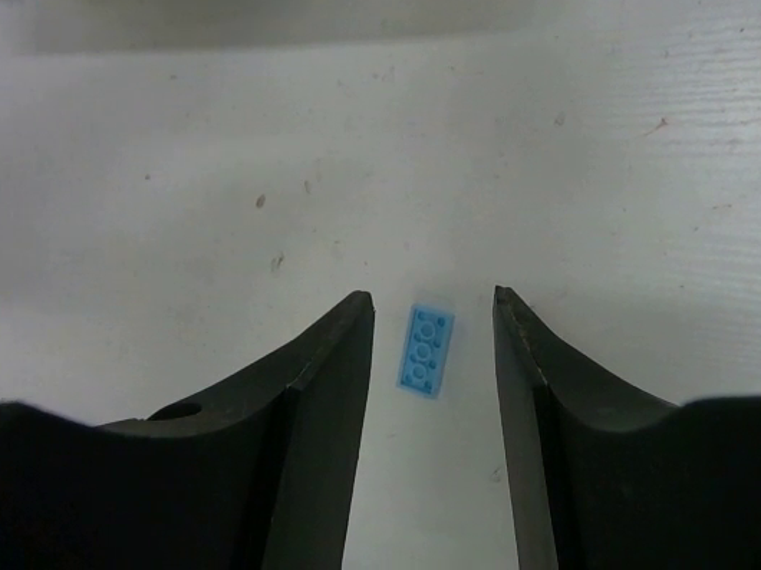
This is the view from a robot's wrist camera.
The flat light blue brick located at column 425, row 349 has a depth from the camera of 21 centimetres.
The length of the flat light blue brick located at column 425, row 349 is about 3 centimetres.
